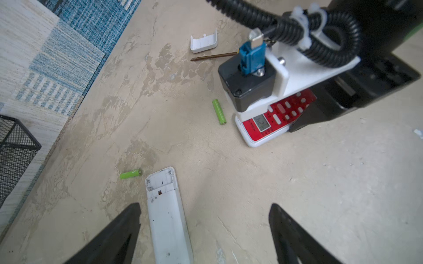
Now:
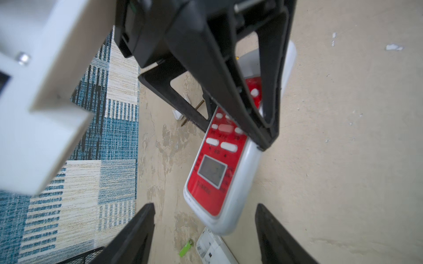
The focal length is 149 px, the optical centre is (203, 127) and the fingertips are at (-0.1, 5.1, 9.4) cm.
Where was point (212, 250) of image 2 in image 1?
[164, 189]
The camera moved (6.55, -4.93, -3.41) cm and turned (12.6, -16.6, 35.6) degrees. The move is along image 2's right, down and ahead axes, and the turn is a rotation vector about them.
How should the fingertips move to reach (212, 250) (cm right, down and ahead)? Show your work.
In image 1: (164, 189)
Lens distortion: small
With the camera's turn undone = (164, 189) rotated by (-12.6, 16.6, -35.6) degrees = (263, 230)
Disparity in x = 263 - 212 = 51 px
Pixels from centre = 263 - 203 = 60 px
Depth = (focal length × move right - pixels from centre × move ahead) / disparity = (149 × 6.55 - 60 × (-3.41)) / 51 = (975.95 - (-204.6)) / 51 = 1180.55 / 51 = 23.1 cm
Right of the camera ≈ 1.4 cm
Down from the camera ≈ 17.9 cm
Offset = (right, down, depth) - fingertips = (1.4, 17.9, 23.1) - (-0.1, 5.1, 9.4) = (1.5, 12.8, 13.7) cm
If I closed now, would that point be between the fingertips? no
